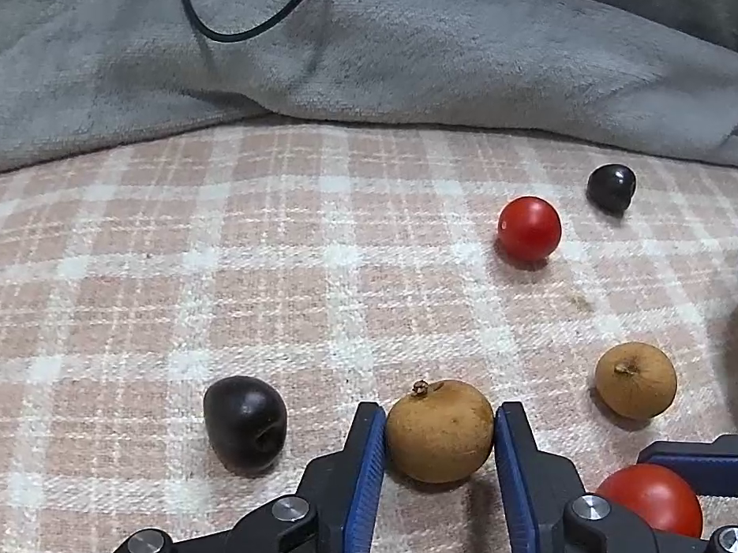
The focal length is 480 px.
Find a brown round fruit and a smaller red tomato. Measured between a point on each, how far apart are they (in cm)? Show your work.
Brown round fruit: at (439, 435), depth ≈ 10.9 cm
Smaller red tomato: at (657, 495), depth ≈ 10.8 cm
Offset across the image ≈ 6.0 cm
Depth offset = 10.9 - 10.8 = 0.1 cm
Distance = √(offset across the image² + depth offset²) = √(6.0² + 0.1²) = 6.0 cm
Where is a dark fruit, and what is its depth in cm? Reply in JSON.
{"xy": [245, 413], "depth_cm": 10.5}
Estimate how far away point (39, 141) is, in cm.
14.9
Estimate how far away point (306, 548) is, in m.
0.071
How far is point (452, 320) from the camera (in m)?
0.161
